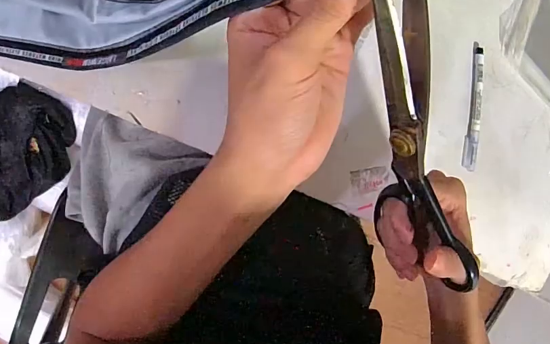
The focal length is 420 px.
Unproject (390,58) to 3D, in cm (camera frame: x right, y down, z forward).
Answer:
(5.7, -5.5, 19.3)

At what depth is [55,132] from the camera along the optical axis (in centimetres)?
95.4

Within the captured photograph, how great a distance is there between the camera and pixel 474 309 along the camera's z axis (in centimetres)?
33.2

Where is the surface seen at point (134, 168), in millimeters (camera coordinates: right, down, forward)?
(-143, -4, 410)

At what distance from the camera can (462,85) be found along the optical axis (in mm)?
422

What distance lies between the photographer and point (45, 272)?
49.1 centimetres

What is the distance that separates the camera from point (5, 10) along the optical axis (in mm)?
298

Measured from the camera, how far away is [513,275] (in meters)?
0.500

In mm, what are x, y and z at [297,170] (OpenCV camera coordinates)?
(12, -1, 228)

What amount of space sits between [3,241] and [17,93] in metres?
0.413

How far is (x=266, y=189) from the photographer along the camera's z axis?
0.227m

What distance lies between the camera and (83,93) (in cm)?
35.6

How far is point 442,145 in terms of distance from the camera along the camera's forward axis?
0.428 meters
